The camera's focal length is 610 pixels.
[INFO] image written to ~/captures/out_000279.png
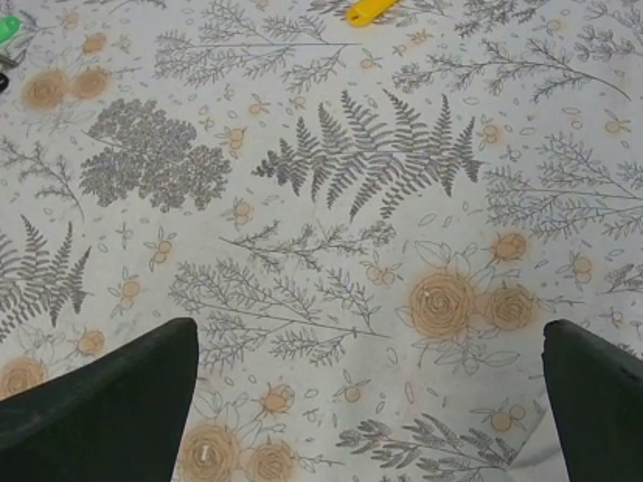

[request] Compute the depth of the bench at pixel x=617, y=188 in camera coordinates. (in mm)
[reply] The depth is 366 mm.
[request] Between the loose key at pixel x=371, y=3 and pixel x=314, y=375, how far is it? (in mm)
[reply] About 275 mm apart.
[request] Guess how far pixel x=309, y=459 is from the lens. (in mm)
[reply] Depth: 358 mm.
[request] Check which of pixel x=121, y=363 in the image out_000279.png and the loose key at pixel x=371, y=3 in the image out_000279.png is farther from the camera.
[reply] Farther: the loose key at pixel x=371, y=3 in the image out_000279.png
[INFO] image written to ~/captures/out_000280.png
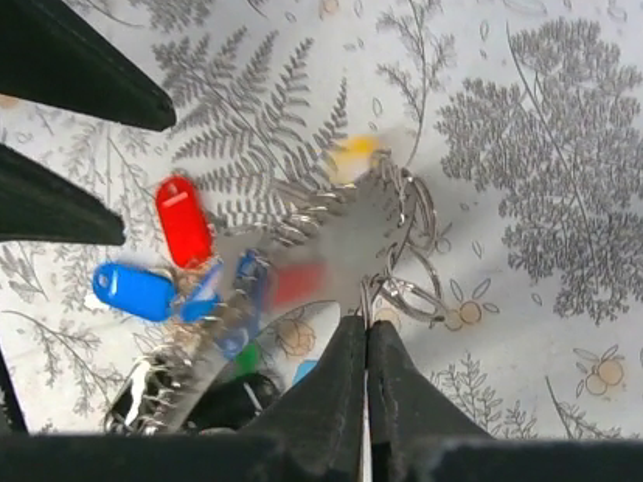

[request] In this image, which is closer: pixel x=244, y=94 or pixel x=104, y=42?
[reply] pixel x=104, y=42
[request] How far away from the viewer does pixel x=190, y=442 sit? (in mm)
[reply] Looks like 35 mm.
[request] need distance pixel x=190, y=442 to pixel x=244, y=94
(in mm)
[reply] My estimate is 287 mm.
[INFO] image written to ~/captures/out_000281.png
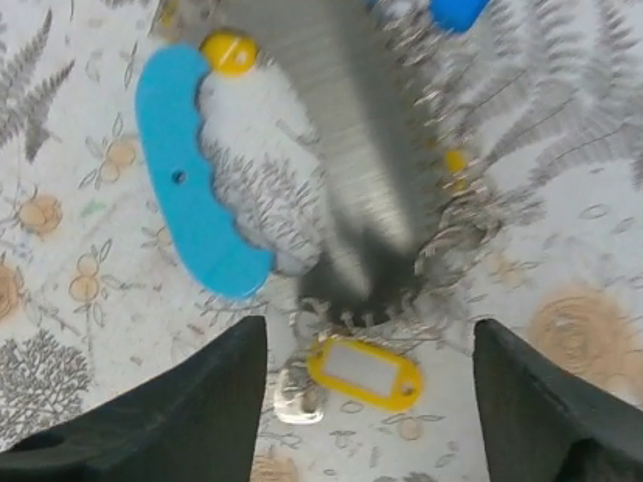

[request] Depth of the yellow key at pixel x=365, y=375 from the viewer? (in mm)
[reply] It's about 248 mm away.
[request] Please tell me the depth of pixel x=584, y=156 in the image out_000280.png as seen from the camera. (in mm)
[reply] It's 248 mm away.
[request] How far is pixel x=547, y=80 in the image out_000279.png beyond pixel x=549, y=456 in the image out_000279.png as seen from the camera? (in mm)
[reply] Pixel x=547, y=80 in the image out_000279.png sits 85 mm further back.
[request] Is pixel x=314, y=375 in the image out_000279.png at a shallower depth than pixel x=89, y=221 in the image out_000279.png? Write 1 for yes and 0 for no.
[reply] 1
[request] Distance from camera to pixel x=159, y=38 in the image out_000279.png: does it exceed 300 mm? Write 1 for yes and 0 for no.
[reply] 1
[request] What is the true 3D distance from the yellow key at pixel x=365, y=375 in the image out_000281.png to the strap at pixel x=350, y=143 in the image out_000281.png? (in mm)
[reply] It comes to 99 mm.
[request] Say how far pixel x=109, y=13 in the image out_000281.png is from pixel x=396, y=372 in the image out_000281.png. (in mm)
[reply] Roughly 206 mm in a straight line.
